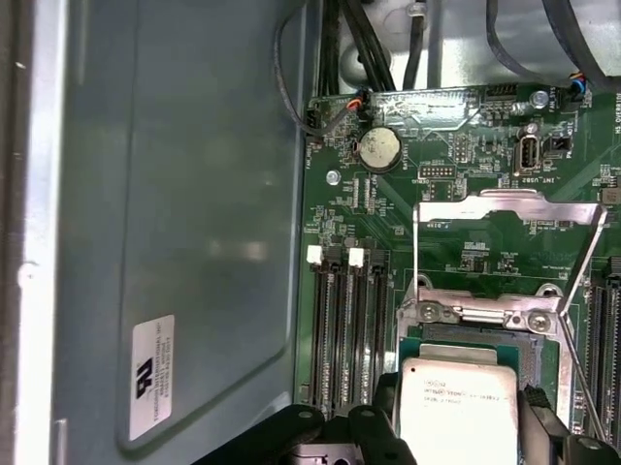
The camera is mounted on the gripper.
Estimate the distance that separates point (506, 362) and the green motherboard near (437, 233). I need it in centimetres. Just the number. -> 6.2
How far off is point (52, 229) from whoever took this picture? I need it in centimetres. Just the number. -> 6.2
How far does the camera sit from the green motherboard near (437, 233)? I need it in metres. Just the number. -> 0.180
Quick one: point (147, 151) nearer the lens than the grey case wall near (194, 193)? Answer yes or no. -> Yes.
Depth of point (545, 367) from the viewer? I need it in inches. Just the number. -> 6.5
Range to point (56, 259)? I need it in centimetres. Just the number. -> 6.3
